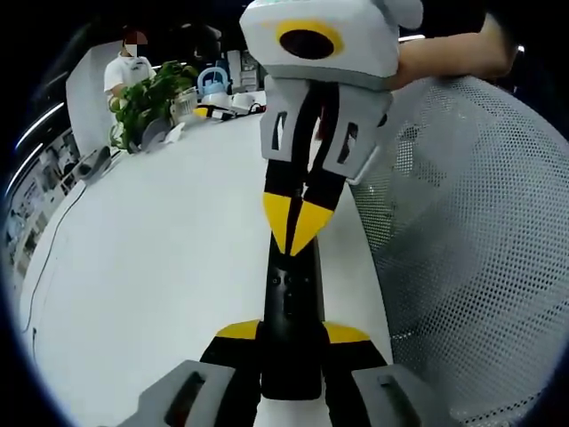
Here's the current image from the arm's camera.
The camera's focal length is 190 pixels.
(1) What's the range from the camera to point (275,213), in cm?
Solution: 12.4
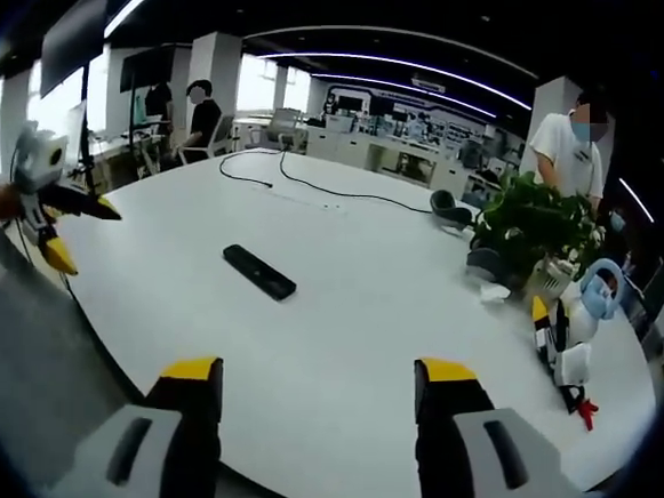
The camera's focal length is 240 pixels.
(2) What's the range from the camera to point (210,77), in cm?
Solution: 325.8
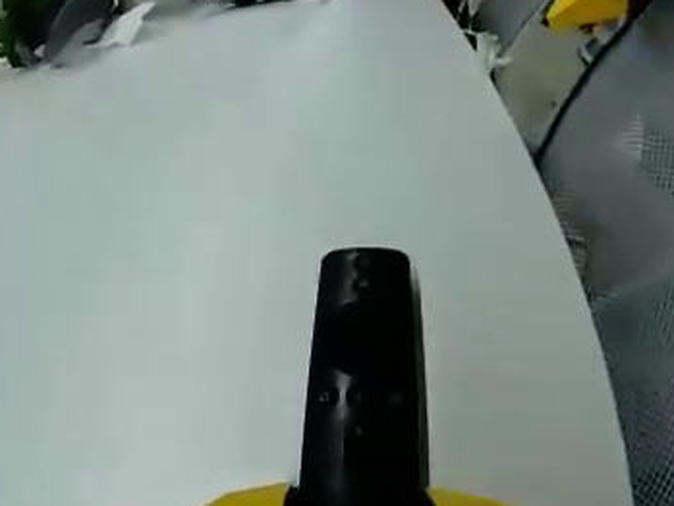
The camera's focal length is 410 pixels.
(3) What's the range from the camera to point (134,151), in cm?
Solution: 24.6
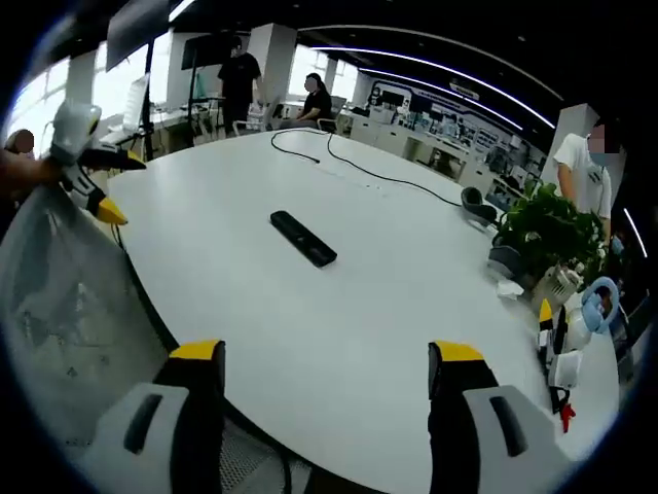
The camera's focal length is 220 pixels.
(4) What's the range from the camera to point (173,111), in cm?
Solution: 204.5
